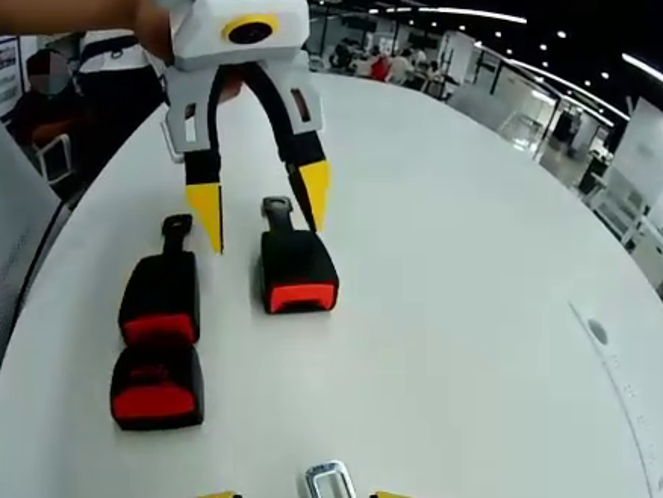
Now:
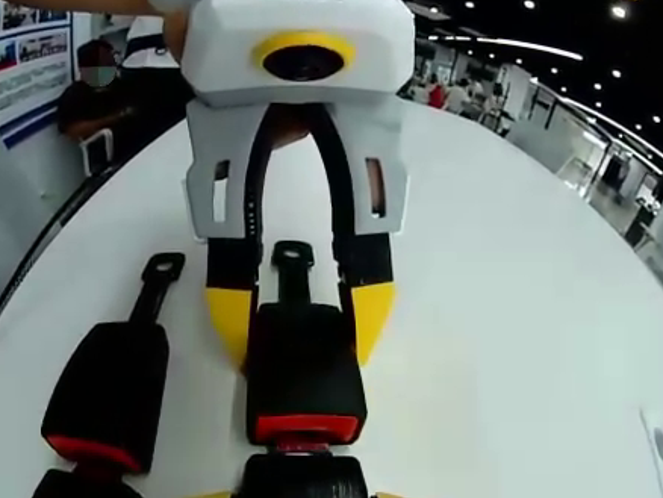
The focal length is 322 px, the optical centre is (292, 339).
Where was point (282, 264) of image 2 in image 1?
[269, 211]
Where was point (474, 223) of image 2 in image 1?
[410, 175]
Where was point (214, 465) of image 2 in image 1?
[243, 336]
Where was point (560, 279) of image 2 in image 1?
[490, 211]
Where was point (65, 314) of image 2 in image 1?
[100, 266]
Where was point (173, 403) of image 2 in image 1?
[205, 304]
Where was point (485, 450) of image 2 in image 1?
[431, 317]
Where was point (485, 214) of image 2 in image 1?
[420, 168]
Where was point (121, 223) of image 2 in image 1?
[127, 200]
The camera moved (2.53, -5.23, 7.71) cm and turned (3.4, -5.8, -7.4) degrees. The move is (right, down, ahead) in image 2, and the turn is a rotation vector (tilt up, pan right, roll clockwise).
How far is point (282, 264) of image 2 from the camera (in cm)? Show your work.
In image 1: (269, 211)
Lens distortion: too large to triangulate
Depth by eye ≈ 21.5 cm
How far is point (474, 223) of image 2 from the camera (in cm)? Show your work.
In image 1: (410, 175)
Lens distortion: too large to triangulate
Depth by eye ≈ 32.4 cm
